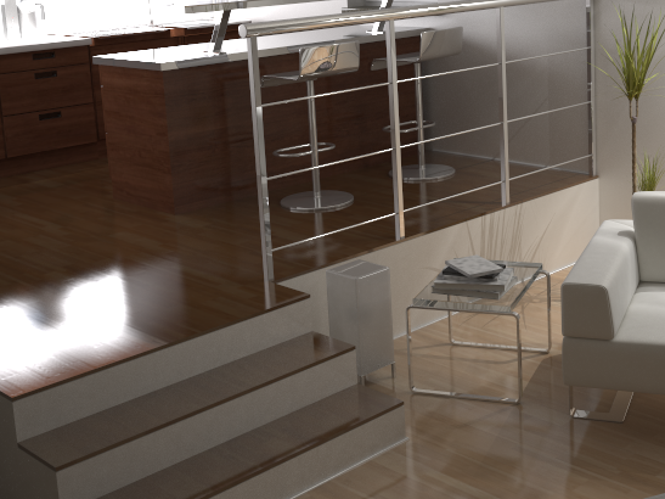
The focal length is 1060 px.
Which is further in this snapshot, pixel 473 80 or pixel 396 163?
pixel 473 80

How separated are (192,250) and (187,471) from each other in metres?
1.55

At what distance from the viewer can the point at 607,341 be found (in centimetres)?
376

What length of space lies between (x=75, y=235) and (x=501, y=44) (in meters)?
2.27

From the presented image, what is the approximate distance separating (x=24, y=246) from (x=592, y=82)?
303 cm

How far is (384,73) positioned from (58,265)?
242cm

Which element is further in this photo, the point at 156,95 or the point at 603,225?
the point at 156,95

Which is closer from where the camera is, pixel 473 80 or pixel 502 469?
pixel 502 469

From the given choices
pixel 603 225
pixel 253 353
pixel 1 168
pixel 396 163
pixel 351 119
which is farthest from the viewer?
pixel 1 168

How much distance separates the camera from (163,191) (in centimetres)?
562

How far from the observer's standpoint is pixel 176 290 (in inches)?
173

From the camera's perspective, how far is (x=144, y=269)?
470cm

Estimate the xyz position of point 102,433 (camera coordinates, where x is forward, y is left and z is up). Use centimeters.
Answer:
(354, 72, -57)

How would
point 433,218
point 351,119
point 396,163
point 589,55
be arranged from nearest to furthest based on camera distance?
point 396,163, point 433,218, point 589,55, point 351,119

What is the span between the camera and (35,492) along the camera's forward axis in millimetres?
3503

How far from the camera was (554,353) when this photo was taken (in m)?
4.64

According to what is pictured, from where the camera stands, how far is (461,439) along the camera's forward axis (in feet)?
13.0

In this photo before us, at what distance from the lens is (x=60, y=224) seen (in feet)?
18.2

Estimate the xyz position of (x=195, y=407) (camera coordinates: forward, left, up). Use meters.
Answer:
(3.68, 0.45, -0.51)

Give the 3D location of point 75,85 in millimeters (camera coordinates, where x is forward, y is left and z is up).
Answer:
(6930, 1639, 1056)

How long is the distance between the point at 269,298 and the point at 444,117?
109 inches

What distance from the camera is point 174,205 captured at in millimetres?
5574

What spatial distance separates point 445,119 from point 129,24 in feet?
8.01
